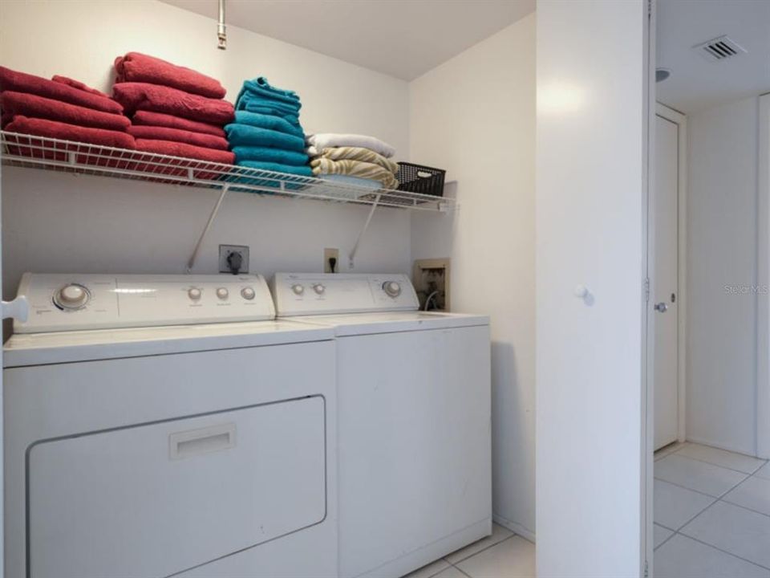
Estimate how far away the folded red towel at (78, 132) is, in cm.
122.9
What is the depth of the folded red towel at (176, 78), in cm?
145.3
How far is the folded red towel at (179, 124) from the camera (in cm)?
142.4
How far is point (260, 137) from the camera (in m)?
1.532
